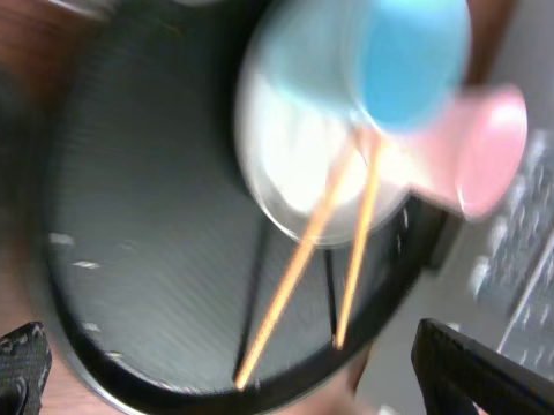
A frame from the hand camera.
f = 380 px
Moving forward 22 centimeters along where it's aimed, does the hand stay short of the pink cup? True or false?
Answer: false
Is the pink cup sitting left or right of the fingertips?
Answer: right
